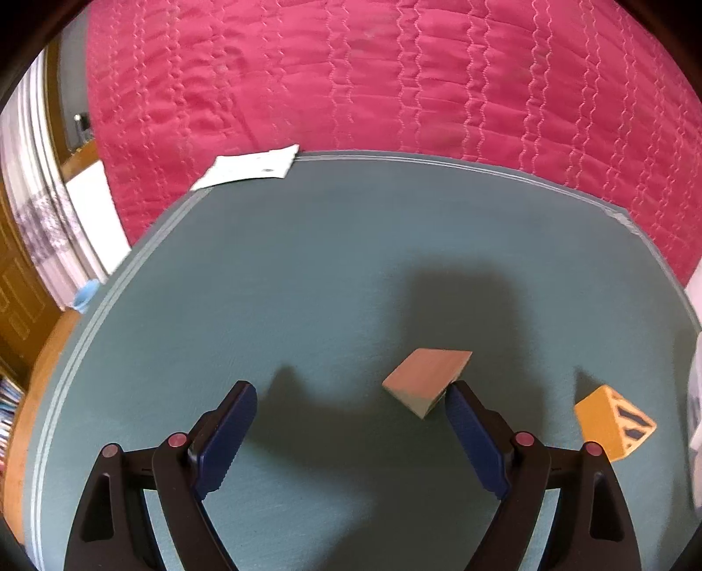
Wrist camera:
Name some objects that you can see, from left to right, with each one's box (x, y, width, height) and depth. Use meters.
- white paper: [190, 144, 109, 47], 0.330 m
- wooden block: [383, 348, 89, 71], 0.123 m

